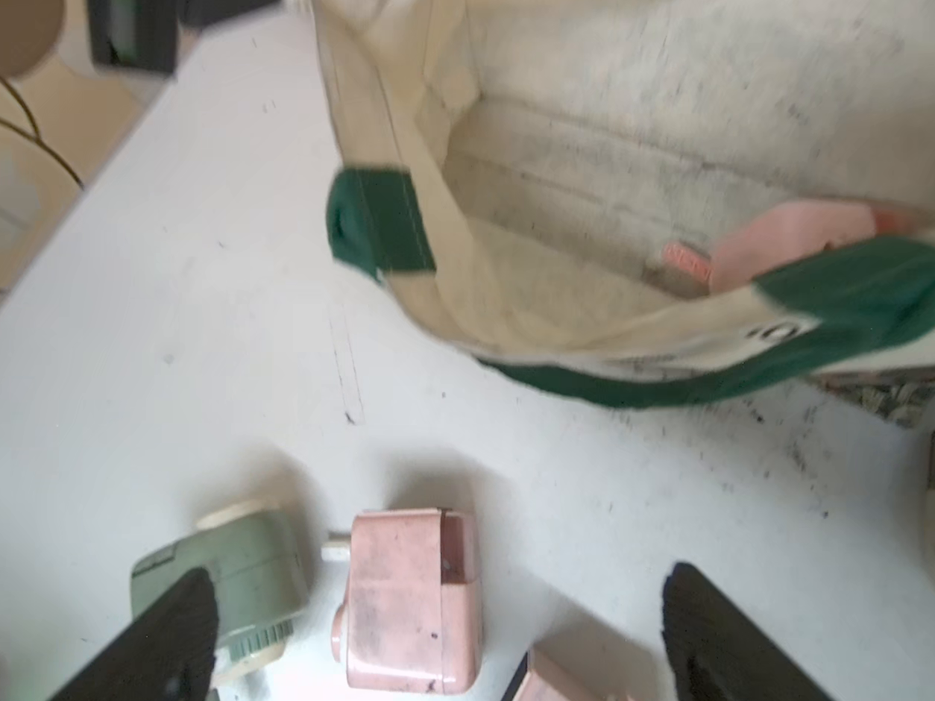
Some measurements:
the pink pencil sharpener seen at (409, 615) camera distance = 247 mm
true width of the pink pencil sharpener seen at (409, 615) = 71 mm
